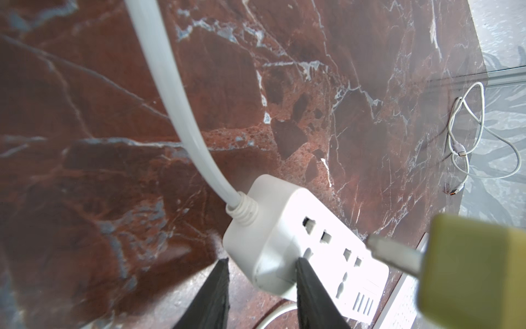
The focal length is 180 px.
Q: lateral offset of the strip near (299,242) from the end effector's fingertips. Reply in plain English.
The left/right gap between the gripper fingers and the strip near (299,242) measures 1.9 centimeters to the right.
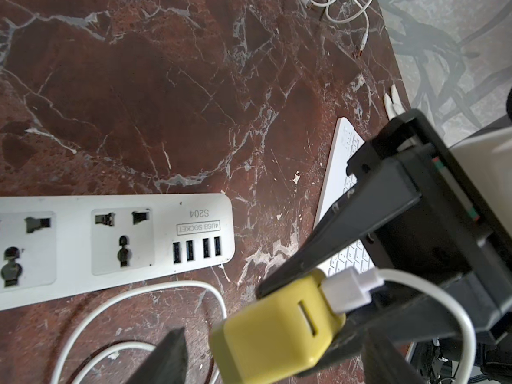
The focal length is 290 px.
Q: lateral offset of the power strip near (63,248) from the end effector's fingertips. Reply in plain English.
The left/right gap between the gripper fingers and the power strip near (63,248) measures 10.9 centimeters to the left.
